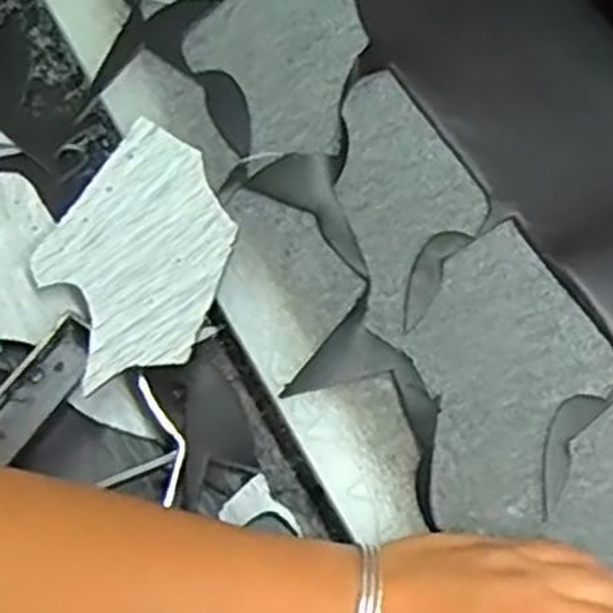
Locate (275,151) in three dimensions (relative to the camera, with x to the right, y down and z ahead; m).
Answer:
(-0.016, -0.081, 0.434)

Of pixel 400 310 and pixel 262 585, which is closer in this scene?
pixel 262 585

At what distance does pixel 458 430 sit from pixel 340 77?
0.652ft

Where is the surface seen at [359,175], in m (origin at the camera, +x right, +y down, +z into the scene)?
(0.028, -0.068, 0.431)

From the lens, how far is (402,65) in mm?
448

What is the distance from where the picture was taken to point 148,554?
0.315 m

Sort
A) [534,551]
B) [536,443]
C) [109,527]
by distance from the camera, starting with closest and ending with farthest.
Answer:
[109,527], [534,551], [536,443]

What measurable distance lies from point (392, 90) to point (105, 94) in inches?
6.03

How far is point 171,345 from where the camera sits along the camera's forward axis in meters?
0.387

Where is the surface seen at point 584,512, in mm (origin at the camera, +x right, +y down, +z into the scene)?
(129, 96, 379)

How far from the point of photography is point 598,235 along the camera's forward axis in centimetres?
41.7

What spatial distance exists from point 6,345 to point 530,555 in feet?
0.888

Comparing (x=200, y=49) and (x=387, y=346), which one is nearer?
(x=387, y=346)

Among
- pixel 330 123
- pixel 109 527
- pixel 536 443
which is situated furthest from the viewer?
pixel 330 123

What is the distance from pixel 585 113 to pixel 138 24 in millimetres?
248

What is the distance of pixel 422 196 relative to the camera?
428 mm

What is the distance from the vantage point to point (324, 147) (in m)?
0.433

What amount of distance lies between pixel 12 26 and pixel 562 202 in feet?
1.088

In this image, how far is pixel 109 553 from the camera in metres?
0.308

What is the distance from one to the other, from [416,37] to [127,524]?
29.4 cm

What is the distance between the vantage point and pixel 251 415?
427 millimetres

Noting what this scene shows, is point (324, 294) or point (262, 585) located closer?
point (262, 585)

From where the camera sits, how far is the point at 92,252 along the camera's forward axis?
422 mm
